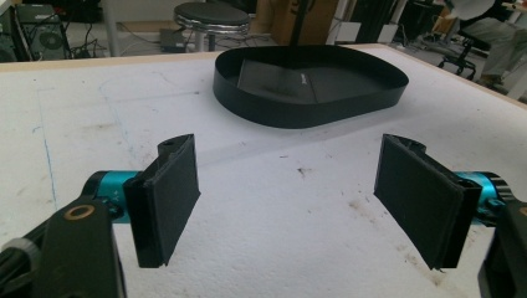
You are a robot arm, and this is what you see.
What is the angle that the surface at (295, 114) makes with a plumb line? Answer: Approximately 0 degrees
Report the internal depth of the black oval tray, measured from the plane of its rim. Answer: Approximately 0.029 m
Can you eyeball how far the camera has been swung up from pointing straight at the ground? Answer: Approximately 53 degrees
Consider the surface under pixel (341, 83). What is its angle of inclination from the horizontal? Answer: Approximately 2 degrees
